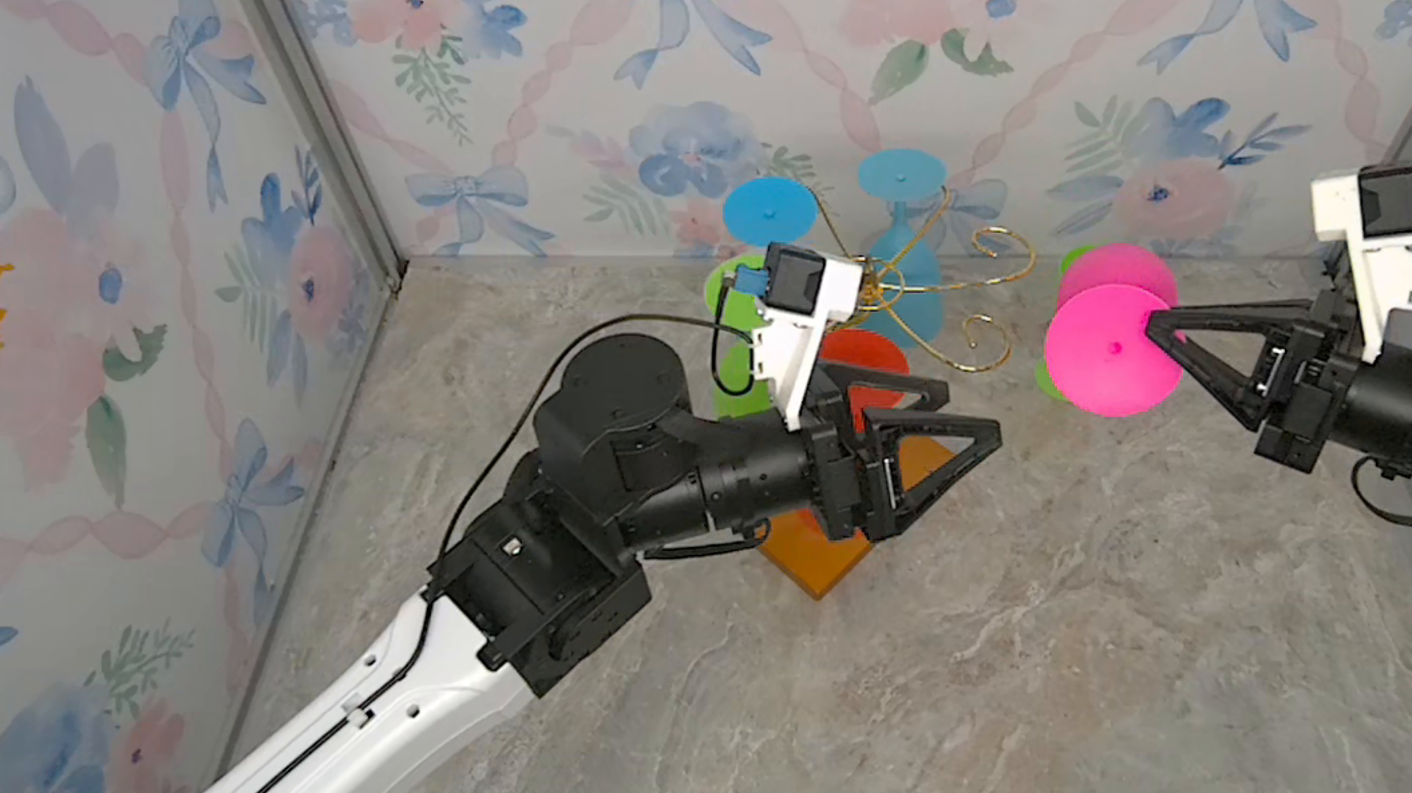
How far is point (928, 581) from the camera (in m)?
0.972
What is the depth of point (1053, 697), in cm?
89.7
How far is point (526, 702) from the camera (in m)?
0.481
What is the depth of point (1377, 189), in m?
0.469
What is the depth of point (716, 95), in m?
1.092
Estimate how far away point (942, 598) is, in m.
0.961
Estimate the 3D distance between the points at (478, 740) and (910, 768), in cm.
49.9
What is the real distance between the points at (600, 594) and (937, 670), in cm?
51.8
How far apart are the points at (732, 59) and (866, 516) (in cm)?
69.8
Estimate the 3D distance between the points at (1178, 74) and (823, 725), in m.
0.759
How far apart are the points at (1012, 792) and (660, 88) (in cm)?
77.6
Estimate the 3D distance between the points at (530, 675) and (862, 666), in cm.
51.9
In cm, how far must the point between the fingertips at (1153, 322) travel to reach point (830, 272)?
18.6
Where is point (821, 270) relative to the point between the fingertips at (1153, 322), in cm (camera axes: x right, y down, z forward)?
-18.4, -2.4, -4.5
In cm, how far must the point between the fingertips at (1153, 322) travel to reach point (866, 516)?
19.6
